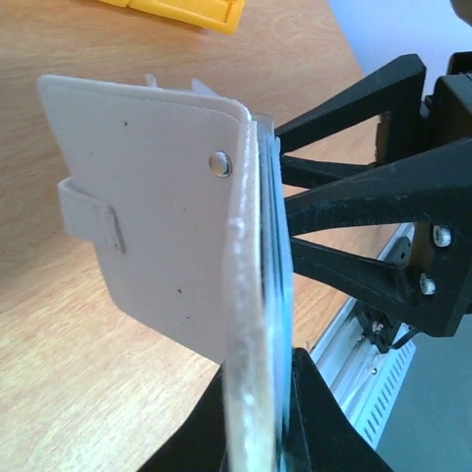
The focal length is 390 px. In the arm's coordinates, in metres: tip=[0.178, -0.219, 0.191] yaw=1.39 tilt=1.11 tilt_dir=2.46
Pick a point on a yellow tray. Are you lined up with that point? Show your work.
Yellow tray: pixel (219, 15)
Spot straight below the gripper: (43, 392)
Offset right in the picture ~ 0.059 m
Offset up in the picture ~ 0.342 m
Picture right, in the arm's axes = (cos(yaw), sin(yaw)) = (cos(1.39), sin(1.39)) = (0.180, 0.984)
Picture up, in the arm's axes = (-sin(yaw), cos(yaw)) = (-0.984, 0.180)
Move = offset right * picture right + offset up * picture up = 0.059 * (0.180, 0.984) + 0.342 * (-0.984, 0.180) = (-0.326, 0.120) m
Target = tip + move = (0.178, -0.219) + (-0.326, 0.120) = (-0.148, -0.099) m
Distance to move = sqrt((-0.326)**2 + 0.120**2) = 0.347 m
Lined up (within 0.02 m)? 0.347 >= 0.02, so no
